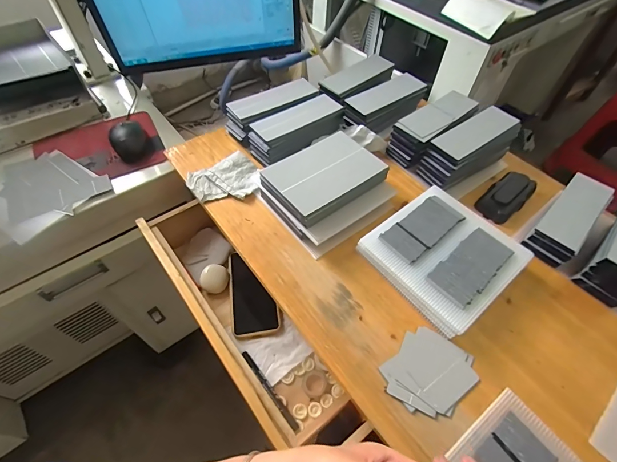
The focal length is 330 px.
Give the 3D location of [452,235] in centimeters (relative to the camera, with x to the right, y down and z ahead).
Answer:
(18.8, 0.6, 43.5)

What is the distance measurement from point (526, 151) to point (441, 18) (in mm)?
1088

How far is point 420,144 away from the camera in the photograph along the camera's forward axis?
20.11 inches

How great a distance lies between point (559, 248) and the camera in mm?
427

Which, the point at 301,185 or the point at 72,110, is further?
the point at 72,110

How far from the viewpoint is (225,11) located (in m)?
0.740

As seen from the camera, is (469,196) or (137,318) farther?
(137,318)

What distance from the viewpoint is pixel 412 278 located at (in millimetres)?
401

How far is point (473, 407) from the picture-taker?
34.5cm

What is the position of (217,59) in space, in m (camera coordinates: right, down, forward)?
(-0.222, -0.422, 0.818)

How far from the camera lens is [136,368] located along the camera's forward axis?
1.095 metres

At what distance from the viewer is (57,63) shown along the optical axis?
2.200ft

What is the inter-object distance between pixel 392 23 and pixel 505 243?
1511mm

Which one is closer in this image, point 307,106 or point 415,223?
point 415,223

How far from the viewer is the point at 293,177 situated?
1.526 ft

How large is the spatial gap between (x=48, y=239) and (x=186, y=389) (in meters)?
0.778

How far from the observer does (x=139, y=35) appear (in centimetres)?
73.5

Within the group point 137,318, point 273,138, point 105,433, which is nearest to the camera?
point 273,138

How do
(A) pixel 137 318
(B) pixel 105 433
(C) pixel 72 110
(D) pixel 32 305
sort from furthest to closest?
(B) pixel 105 433 → (A) pixel 137 318 → (C) pixel 72 110 → (D) pixel 32 305

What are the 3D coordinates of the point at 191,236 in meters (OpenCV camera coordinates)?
(-0.232, 0.012, 0.659)

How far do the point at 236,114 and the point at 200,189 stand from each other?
13.7cm

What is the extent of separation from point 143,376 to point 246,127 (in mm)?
959

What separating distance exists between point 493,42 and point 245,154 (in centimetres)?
96.0
